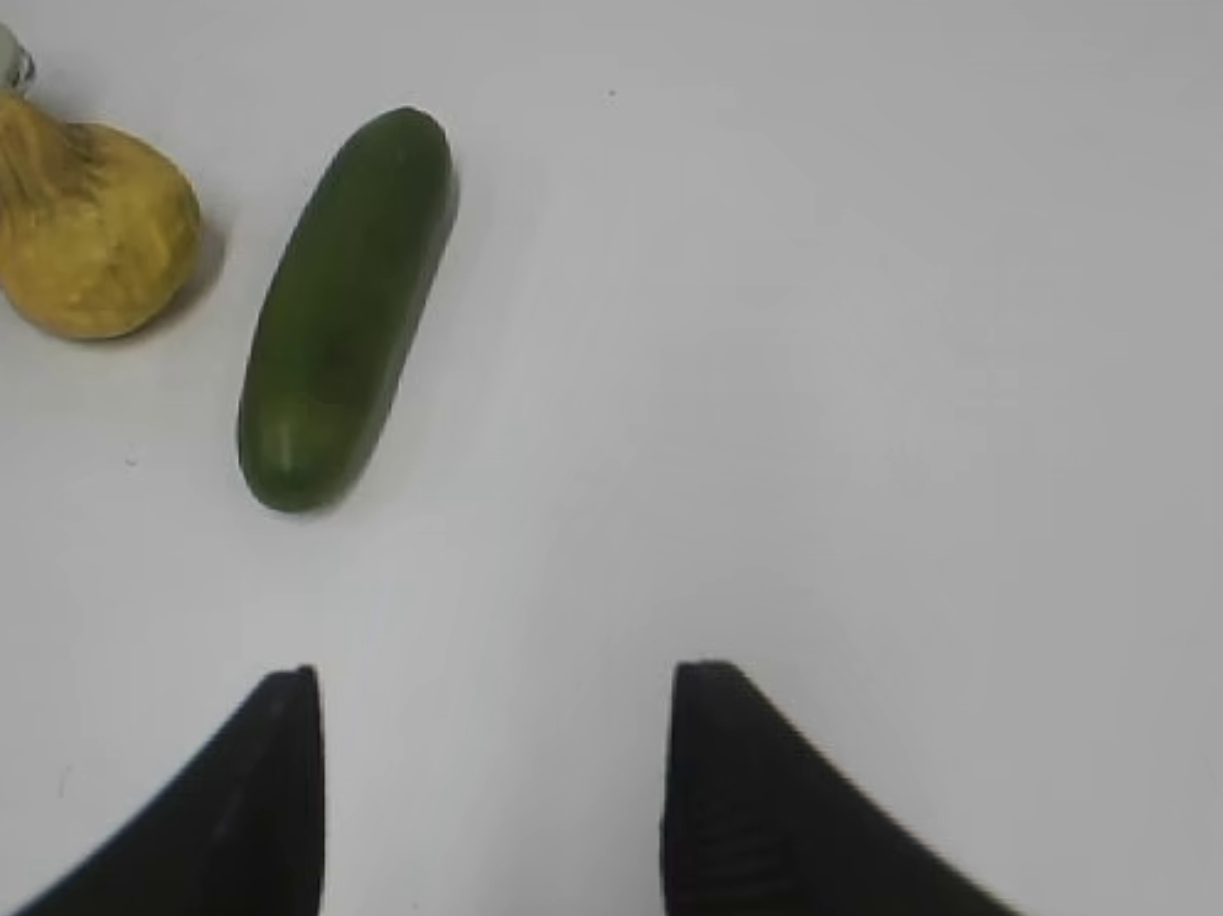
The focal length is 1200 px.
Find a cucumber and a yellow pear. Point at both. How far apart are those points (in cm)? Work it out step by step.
Cucumber: pixel (348, 289), depth: about 39.9 cm
Yellow pear: pixel (92, 232), depth: about 39.2 cm
Offset in the image plane: about 8.3 cm
Depth offset = 39.9 - 39.2 = 0.7 cm
Straight-line distance = sqrt(offset in the image plane^2 + depth offset^2) = sqrt(8.3^2 + 0.7^2) = 8.3 cm
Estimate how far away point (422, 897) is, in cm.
32.6
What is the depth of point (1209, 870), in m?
0.333
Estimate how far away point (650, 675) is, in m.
0.363
